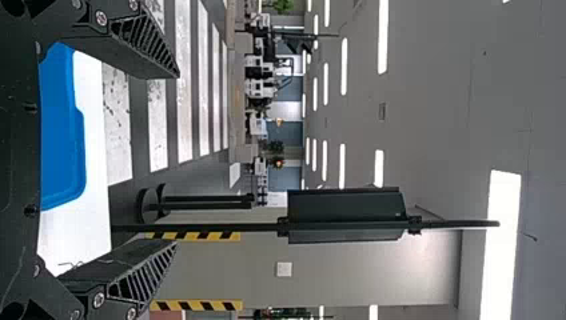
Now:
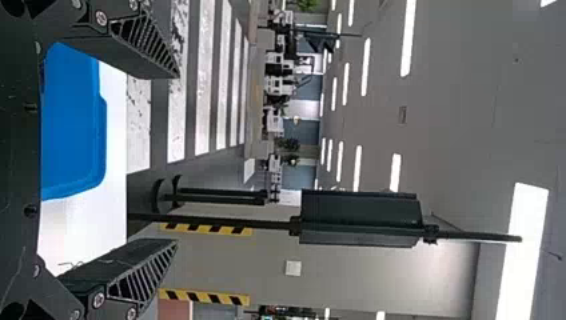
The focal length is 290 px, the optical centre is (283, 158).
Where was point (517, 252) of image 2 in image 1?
[496, 237]
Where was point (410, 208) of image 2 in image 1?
[393, 201]
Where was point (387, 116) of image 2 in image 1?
[368, 113]
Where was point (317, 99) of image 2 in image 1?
[298, 100]
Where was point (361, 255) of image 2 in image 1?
[349, 251]
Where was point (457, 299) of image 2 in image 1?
[444, 287]
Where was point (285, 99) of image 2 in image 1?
[266, 101]
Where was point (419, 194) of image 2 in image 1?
[401, 186]
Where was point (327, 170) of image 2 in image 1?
[313, 169]
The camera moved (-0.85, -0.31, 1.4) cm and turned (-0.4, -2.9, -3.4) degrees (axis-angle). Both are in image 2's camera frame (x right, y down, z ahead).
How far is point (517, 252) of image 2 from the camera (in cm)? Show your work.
Match in image 1: (496, 237)
Lens distortion: small
Without the rotation = (496, 237) rotated by (0.4, 2.9, 3.4) degrees = (514, 251)
Shift in x = 514 - 517 = -3 px, too small to triangulate
Depth: about 198.1 cm
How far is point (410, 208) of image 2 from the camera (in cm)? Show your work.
Match in image 1: (393, 201)
Lens distortion: small
Without the rotation = (393, 201) rotated by (0.4, 2.9, 3.4) degrees = (407, 207)
Shift in x = 407 - 410 = -3 px, too small to triangulate
Depth: about 172.3 cm
